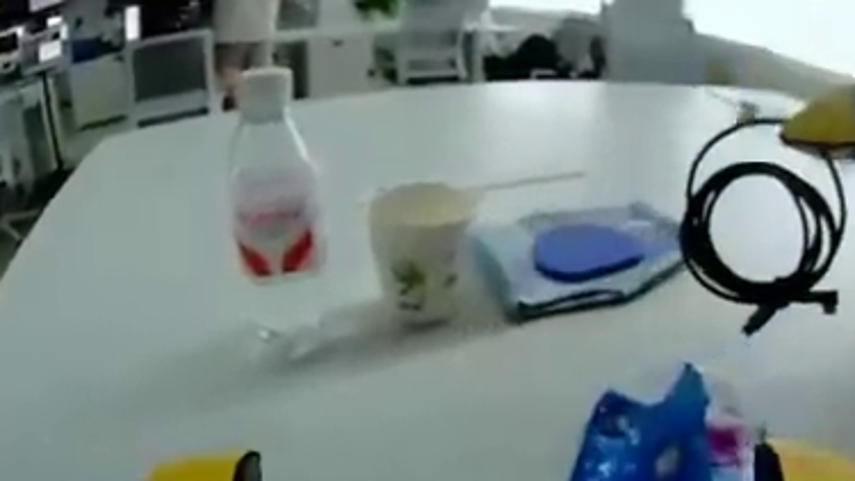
Is the paper cup too wide to go between the gripper's fingers at their full opening of 0.097 meters? no
Is the paper cup to the right of the blue disc or to the left of it, in the image? left
